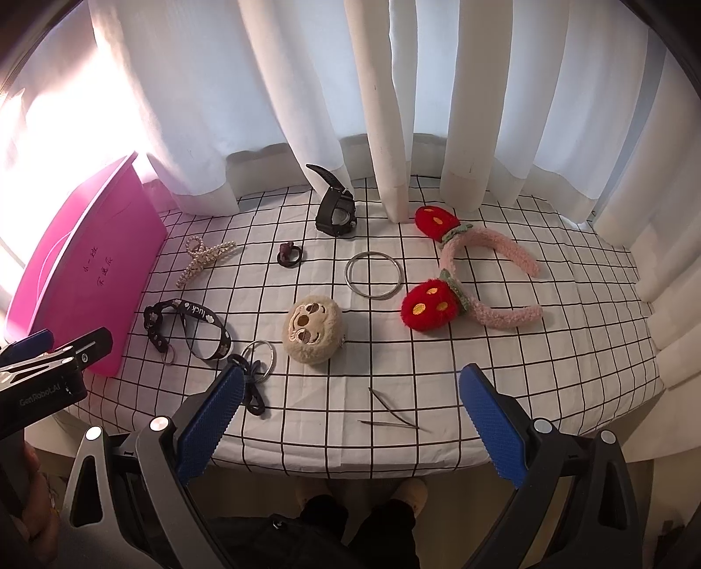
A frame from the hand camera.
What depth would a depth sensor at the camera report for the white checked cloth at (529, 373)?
10.5 in
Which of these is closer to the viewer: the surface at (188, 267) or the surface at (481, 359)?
the surface at (481, 359)
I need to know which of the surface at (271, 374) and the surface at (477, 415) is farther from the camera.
the surface at (271, 374)
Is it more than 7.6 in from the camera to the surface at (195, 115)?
yes
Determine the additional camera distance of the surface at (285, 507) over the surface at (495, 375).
18.8 in
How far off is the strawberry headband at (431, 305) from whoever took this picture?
11.1 in
